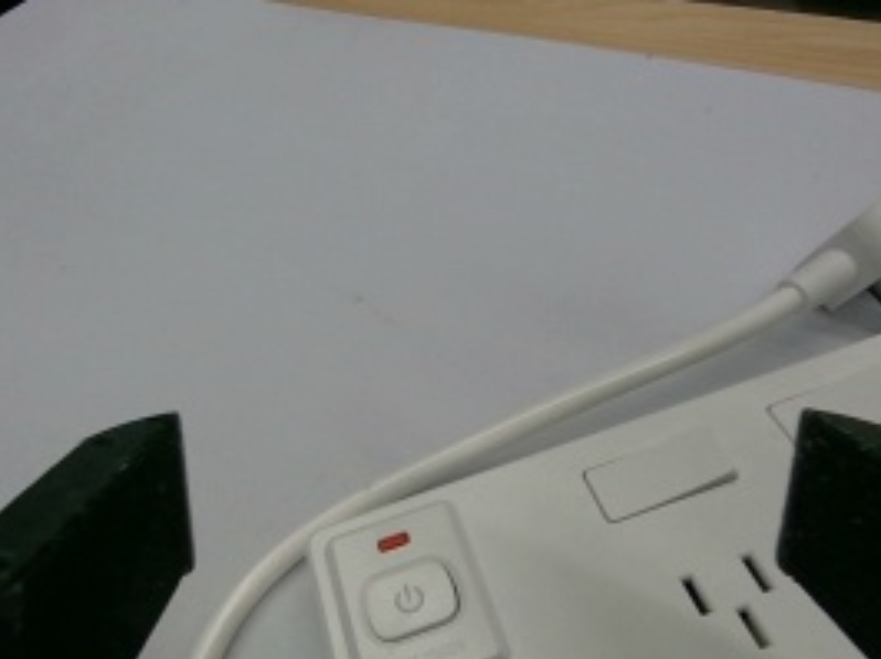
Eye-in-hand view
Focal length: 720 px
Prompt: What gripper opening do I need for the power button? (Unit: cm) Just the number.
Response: 1.7

